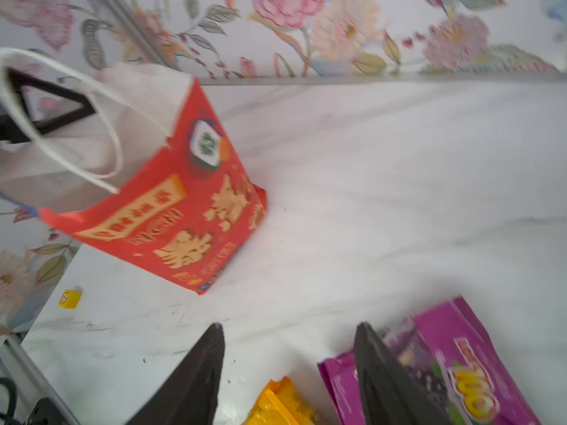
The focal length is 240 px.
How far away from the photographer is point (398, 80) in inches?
18.03

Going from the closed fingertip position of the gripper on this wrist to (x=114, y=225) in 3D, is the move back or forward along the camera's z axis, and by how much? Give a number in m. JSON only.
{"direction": "forward", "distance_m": 0.116}

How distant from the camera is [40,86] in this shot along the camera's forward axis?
0.245 meters

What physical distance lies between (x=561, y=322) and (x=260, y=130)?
20.60 inches

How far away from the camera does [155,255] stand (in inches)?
10.78

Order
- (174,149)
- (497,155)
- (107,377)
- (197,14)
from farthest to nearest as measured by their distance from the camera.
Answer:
(197,14), (107,377), (497,155), (174,149)

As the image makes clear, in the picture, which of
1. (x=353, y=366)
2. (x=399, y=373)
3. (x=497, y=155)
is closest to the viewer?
(x=399, y=373)

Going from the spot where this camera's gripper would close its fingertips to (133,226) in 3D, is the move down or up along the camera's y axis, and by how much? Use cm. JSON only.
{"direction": "up", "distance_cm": 3.5}

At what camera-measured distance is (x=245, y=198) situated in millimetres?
338

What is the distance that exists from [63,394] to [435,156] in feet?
2.449

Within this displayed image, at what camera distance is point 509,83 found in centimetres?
36.8

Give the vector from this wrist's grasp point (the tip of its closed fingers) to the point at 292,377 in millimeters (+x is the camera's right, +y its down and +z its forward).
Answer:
(9, 157, 226)

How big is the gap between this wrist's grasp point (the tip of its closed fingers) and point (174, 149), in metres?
0.182

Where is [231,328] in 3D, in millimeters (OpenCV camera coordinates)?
(-81, 168, 378)

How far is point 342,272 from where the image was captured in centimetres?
34.9

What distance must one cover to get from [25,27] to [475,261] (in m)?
0.879

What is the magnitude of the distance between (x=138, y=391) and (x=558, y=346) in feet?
1.824

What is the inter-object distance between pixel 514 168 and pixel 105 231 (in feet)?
1.618

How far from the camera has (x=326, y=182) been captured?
415mm

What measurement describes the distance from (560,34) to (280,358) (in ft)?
1.971

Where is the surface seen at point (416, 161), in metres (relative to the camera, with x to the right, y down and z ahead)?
(0.212, -0.077, 0.373)

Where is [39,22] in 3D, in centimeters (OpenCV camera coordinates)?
(-50.5, -36.7, 48.8)

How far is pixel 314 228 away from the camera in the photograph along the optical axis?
39.1 centimetres

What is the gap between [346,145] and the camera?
1.414 feet

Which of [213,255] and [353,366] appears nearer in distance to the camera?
[353,366]

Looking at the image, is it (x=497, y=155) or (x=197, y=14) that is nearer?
(x=497, y=155)
